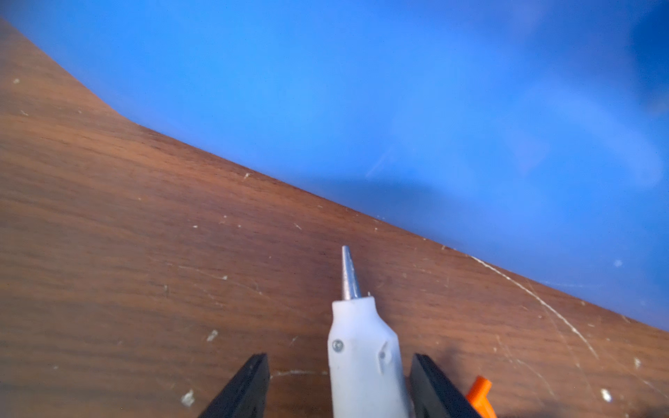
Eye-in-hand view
Q: how far away is the white gun at (361,354) from the camera in this shot
A: 0.081 m.
Q: Report the depth value at the point at (128,48).
A: Maybe 0.061 m.
Q: Is the point at (387,268) further away from the camera than the point at (154,68)?
A: Yep
Q: distance from camera to the point at (110,225)?
A: 0.113 m.
Q: How far does the point at (293,328) lie from the point of view of this shot?
A: Looks like 0.109 m.
Q: Of the point at (170,319) and the point at (575,311), which is a longer way from the camera?
A: It would be the point at (575,311).
